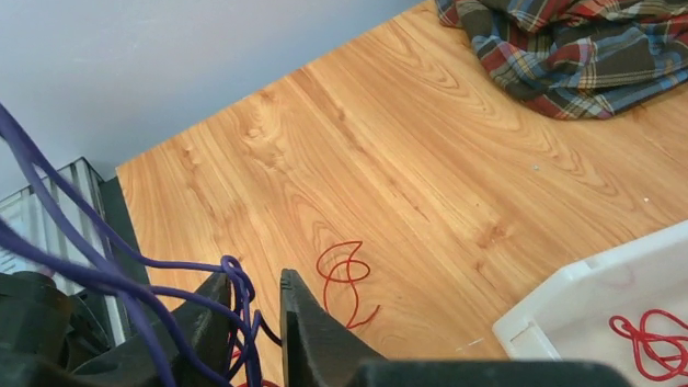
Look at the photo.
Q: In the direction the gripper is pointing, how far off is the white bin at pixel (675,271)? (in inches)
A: 3.5 in
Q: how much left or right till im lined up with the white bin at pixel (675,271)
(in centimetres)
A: 26.2 cm right
